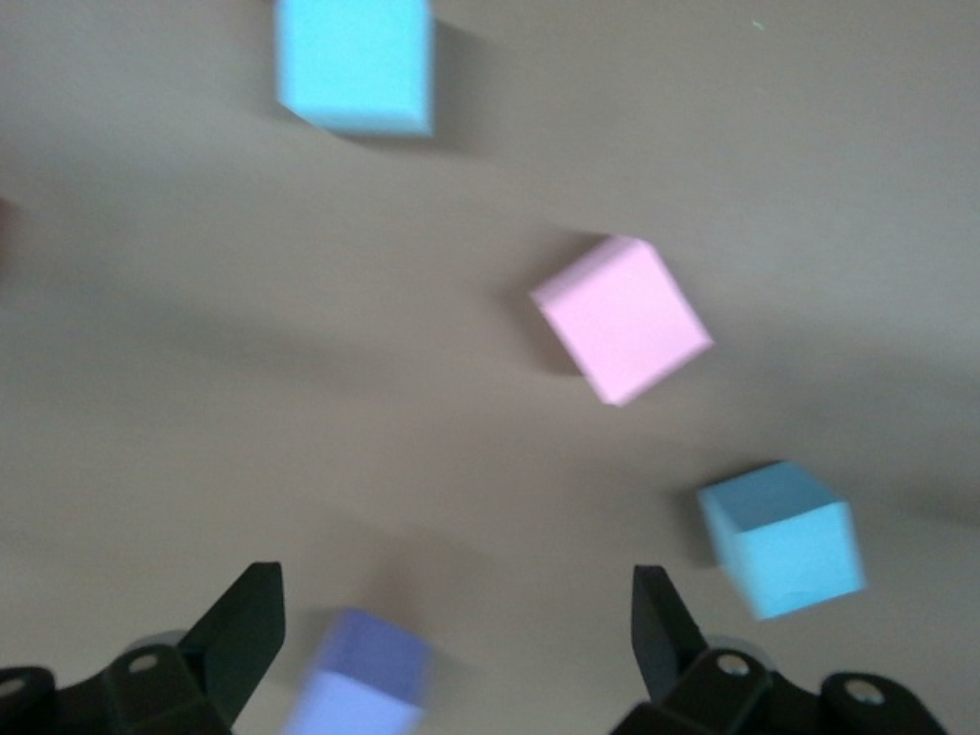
> how far is the purple block seen at [360, 689] off the gripper line vertically in the hand cam
Round it. Say it as you would aloud.
Fourteen centimetres down.
> which way to nudge the arm for the purple block seen at [360, 689], left or right
Left.
> Along the approach direction, how far must the gripper still advance to reach the purple block seen at [360, 689]? Round it. Say it as you would aloud.
Seventeen centimetres.
